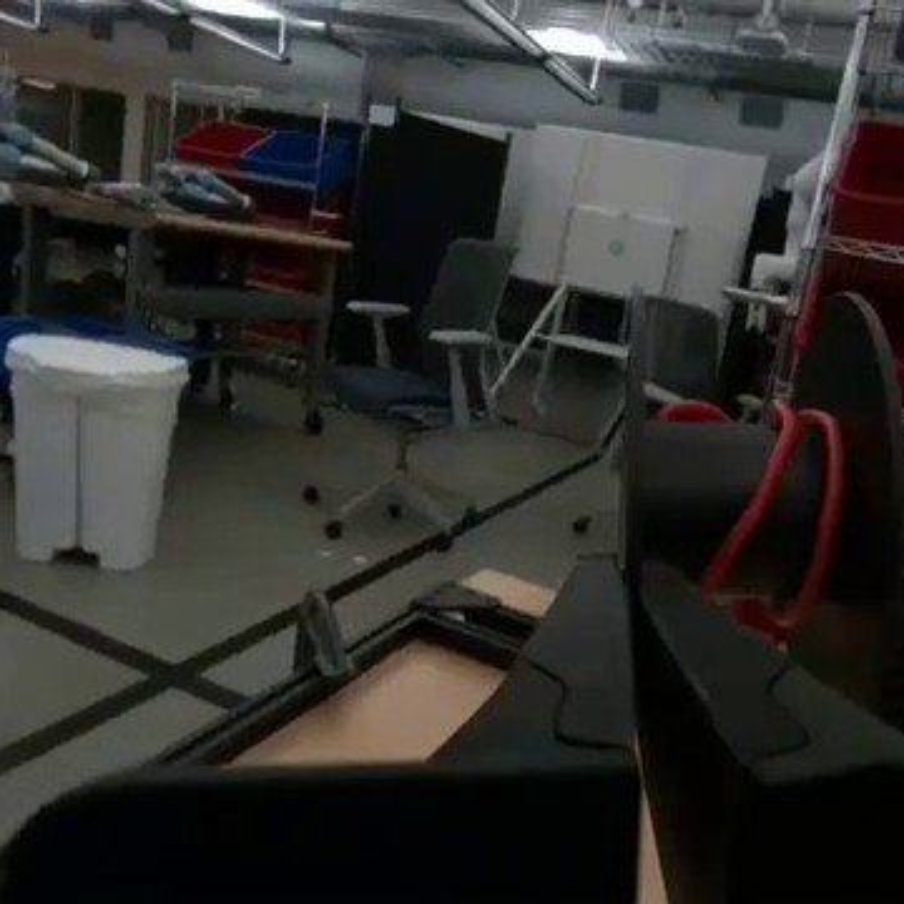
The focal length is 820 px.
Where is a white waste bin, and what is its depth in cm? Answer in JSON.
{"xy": [94, 387], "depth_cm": 215.2}
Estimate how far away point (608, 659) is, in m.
0.076
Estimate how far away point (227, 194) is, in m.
3.748
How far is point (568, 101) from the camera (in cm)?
514.2
